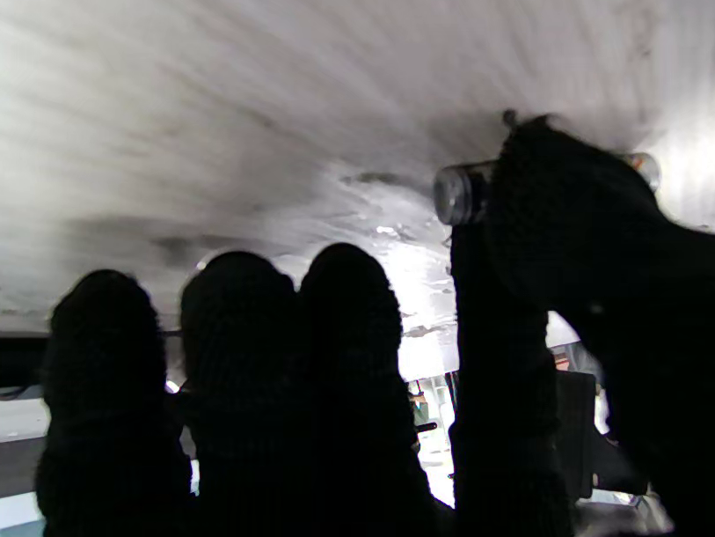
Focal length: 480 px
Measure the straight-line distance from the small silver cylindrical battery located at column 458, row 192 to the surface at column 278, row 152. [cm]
3.2 cm
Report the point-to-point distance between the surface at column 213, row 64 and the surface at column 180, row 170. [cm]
2.2 cm
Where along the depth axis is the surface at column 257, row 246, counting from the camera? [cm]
10.7 cm
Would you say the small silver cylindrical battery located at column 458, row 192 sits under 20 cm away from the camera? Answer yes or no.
Yes
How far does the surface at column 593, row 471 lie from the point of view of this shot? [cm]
14.6 cm
